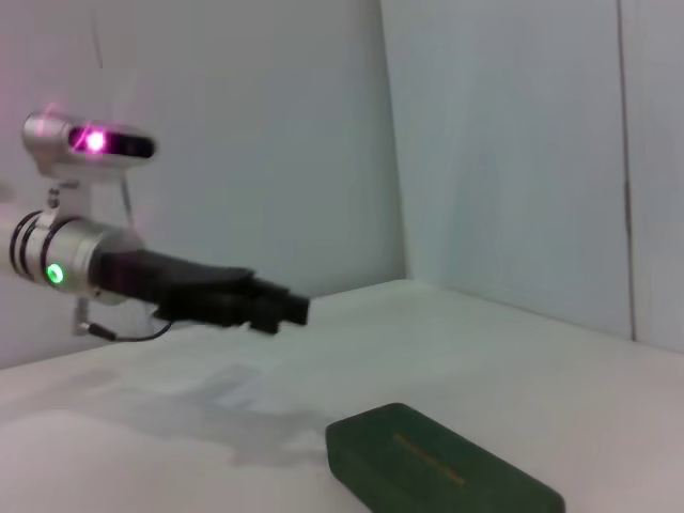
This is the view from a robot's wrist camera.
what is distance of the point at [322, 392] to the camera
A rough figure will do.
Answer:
About 58 cm.
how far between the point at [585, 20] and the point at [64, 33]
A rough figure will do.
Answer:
About 52 cm.
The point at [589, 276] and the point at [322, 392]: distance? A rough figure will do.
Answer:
About 29 cm.
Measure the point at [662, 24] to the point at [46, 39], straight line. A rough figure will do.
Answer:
About 58 cm.
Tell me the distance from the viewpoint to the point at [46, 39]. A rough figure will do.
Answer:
About 68 cm.
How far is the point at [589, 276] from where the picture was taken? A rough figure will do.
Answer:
About 65 cm.
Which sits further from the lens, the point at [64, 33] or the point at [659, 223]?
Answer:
The point at [64, 33].
